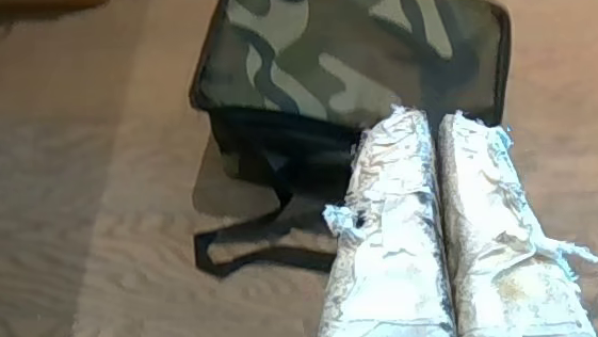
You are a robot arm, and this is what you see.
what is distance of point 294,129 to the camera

I'd estimate 681 mm.

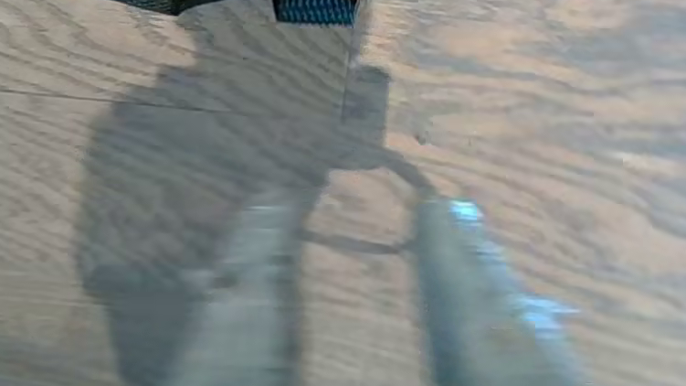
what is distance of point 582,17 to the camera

I'd estimate 293 mm.

